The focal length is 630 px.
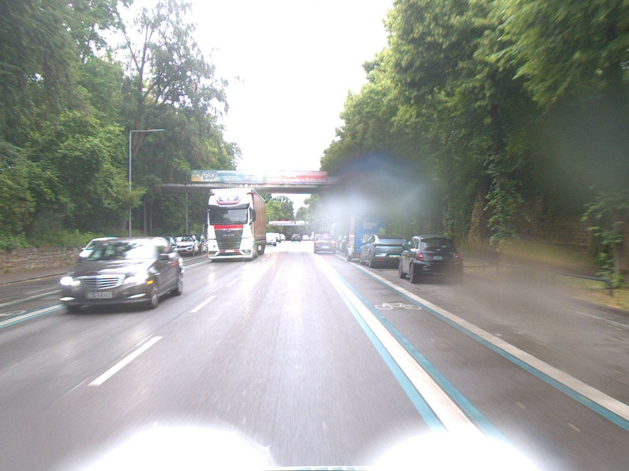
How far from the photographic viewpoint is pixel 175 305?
13.8 metres

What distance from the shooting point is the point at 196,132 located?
149 ft

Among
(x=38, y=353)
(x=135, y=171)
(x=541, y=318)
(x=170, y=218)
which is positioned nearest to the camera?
(x=38, y=353)

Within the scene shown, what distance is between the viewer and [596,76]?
17103 millimetres

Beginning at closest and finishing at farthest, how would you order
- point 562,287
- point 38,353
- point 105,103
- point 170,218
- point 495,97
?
1. point 38,353
2. point 562,287
3. point 495,97
4. point 105,103
5. point 170,218

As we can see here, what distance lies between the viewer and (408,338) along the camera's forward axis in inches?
372

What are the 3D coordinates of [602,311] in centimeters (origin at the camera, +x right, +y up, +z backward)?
(561, -141, -1237)

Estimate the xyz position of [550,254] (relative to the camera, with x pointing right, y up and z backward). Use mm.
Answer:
(10916, -865, -29415)

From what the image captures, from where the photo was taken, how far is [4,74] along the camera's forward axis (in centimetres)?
1682

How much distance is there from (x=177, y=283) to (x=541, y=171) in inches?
962

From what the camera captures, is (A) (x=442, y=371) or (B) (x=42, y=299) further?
(B) (x=42, y=299)

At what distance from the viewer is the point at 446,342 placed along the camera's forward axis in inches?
362

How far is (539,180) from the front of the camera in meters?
36.3

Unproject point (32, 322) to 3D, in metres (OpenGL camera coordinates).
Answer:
(-5.20, -1.53, -11.69)

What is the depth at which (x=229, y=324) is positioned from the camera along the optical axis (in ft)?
35.3

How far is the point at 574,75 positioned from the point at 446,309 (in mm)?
5464

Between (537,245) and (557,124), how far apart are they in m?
11.5

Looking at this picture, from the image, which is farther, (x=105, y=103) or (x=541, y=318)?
(x=105, y=103)

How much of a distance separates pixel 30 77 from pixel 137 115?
2479 cm

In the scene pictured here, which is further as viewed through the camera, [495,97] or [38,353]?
[495,97]

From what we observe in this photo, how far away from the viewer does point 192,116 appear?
48.4m

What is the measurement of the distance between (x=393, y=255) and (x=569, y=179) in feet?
38.2

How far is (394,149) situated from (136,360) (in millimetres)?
28996
